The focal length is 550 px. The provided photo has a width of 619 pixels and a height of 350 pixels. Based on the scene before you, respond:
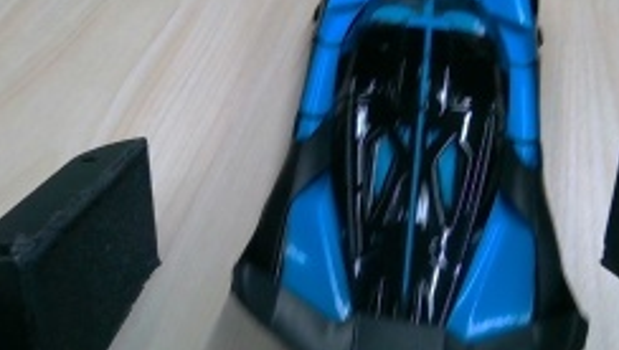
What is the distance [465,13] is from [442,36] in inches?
0.46

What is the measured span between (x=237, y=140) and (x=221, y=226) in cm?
2.8

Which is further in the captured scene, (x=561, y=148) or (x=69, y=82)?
(x=69, y=82)

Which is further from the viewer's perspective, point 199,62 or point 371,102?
point 199,62

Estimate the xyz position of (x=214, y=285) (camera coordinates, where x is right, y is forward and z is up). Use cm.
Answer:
(-2.4, 14.6, -2.8)

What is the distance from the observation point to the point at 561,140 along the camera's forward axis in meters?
0.16

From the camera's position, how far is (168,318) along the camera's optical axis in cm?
14.2

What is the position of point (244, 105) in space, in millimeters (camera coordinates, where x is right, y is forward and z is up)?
(-20, 174, 22)

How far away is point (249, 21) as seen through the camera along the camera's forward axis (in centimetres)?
19.3

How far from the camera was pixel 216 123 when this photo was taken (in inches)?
6.75

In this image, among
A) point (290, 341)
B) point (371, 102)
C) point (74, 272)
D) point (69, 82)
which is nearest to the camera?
point (74, 272)

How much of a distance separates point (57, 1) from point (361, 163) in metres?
0.15

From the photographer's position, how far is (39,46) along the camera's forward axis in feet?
0.63

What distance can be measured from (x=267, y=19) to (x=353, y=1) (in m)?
0.04

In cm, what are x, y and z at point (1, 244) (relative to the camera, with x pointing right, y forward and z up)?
(-3.5, 6.6, -0.8)

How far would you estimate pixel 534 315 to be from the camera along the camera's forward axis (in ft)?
0.35

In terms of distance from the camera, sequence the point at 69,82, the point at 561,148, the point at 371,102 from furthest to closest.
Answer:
the point at 69,82
the point at 561,148
the point at 371,102

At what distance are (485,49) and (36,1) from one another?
0.544 ft

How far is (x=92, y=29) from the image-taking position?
196 mm

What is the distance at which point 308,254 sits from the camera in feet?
0.38

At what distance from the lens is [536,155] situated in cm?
13.0

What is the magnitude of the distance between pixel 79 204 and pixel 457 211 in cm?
7.7

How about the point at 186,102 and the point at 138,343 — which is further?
the point at 186,102
